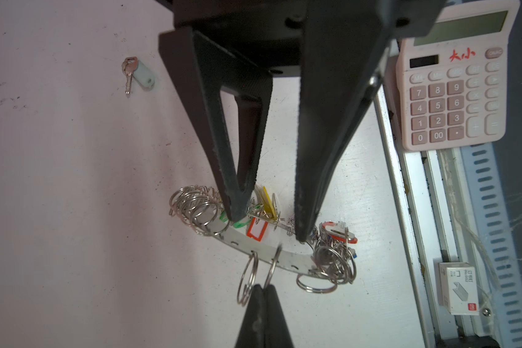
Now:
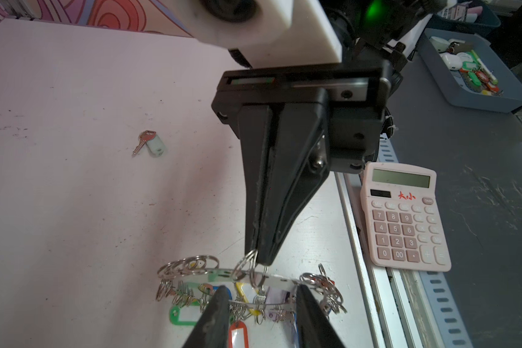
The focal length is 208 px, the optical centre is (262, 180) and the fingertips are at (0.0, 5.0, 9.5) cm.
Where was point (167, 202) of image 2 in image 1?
[182, 138]
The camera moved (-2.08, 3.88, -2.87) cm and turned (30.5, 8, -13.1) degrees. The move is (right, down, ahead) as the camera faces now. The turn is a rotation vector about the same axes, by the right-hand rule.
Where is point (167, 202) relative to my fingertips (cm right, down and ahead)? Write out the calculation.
Match in image 1: (182, 138)
Lens distortion: small, but non-square pixels can throw off triangulation
Estimated depth ≈ 30.9 cm
Right of the camera ≈ -14.0 cm
Down from the camera ≈ 3.1 cm
From the fingertips = (right, down, depth) − fingertips = (-14.0, 3.1, 30.9) − (0.0, 5.0, 9.5) = (-14.0, -1.9, 21.4) cm
If I closed now, would that point be between the fingertips? no
